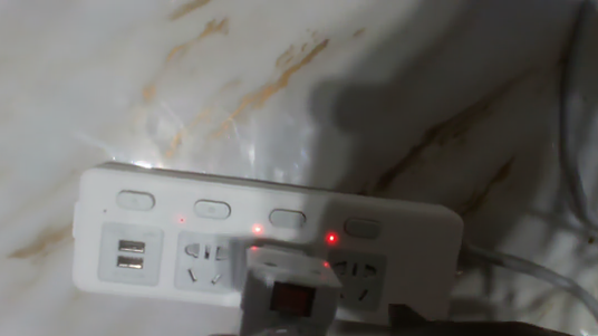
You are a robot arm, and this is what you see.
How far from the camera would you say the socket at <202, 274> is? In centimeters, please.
Approximately 28.2cm.
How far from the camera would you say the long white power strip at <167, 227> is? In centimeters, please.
Approximately 27.7cm.
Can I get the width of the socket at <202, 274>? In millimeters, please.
Approximately 30mm.
